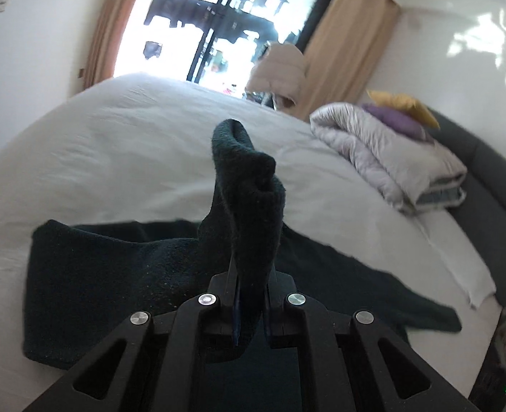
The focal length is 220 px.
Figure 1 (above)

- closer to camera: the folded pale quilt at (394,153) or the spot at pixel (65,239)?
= spot at pixel (65,239)
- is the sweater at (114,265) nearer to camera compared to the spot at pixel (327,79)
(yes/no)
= Yes
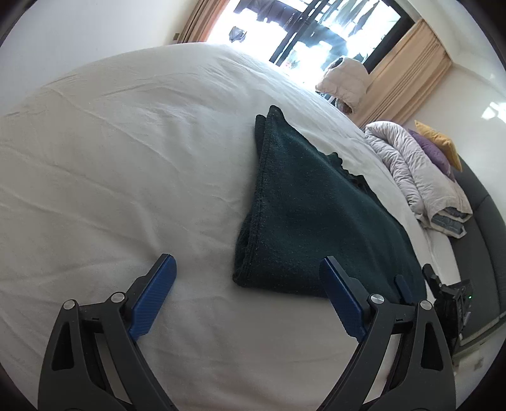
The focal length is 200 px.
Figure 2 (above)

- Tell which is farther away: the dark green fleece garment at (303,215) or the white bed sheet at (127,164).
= dark green fleece garment
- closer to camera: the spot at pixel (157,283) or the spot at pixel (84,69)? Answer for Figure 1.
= spot at pixel (157,283)
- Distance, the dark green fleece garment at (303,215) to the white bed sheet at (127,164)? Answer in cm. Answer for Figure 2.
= 17.0
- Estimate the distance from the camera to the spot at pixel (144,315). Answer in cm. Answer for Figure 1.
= 6.7
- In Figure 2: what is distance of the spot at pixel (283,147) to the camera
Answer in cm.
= 24.8
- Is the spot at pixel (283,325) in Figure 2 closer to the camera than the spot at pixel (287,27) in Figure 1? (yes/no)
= Yes
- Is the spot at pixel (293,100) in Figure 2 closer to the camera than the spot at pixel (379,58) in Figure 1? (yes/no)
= Yes
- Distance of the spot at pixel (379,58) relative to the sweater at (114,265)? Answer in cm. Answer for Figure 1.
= 269.9
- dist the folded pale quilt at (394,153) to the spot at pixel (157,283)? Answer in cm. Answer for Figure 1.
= 103.1
